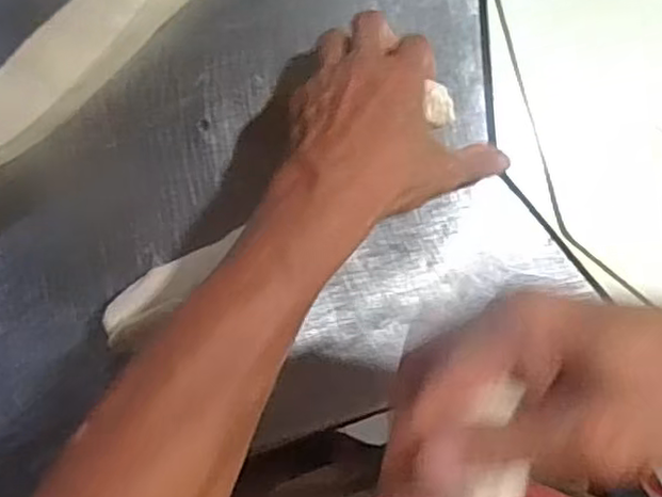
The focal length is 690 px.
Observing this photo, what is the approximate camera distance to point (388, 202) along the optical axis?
1.158ft

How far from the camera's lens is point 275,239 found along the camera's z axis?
32.2cm

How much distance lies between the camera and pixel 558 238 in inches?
17.94

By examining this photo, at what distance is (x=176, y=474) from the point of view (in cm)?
27.5

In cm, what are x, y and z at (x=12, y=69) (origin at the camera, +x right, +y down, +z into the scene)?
(-20.1, -11.3, 40.5)

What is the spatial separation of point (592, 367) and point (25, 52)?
36.1 centimetres

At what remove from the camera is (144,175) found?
0.457 meters

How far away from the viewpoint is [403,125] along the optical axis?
364 millimetres

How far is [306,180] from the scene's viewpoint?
339mm

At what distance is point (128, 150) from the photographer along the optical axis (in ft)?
1.494

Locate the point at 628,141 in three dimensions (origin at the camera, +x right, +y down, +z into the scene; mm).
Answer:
(187, -71, 456)

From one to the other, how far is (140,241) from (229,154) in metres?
0.085

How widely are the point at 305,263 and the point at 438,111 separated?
144mm

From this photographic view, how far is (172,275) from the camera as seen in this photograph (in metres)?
0.426

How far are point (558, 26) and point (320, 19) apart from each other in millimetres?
153

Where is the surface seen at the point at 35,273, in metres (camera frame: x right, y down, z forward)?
(-0.208, 0.016, 0.462)

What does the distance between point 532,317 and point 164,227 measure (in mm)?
273
